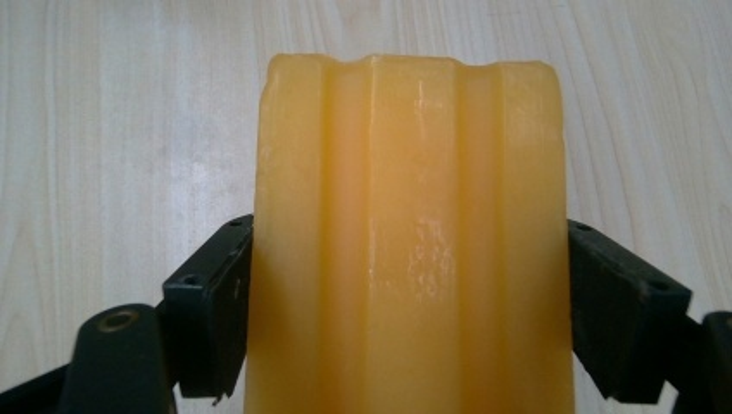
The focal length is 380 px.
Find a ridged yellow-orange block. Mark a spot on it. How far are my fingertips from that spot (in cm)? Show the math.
Where the fingertips would meet: pixel (395, 228), depth ≈ 11.2 cm
Ridged yellow-orange block: pixel (410, 302), depth ≈ 7.4 cm
Forward = object depth - fingertip depth = 7.4 - 11.2 = -3.8 cm
Right of the fingertips ≈ 0.0 cm
Down from the fingertips ≈ 1.2 cm
Distance = √(forward² + right² + down²) = √((-3.8)² + 0.0² + 1.2²) = 4.0 cm
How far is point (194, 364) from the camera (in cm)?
6.6
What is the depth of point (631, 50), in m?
0.21
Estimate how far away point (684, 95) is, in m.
0.21
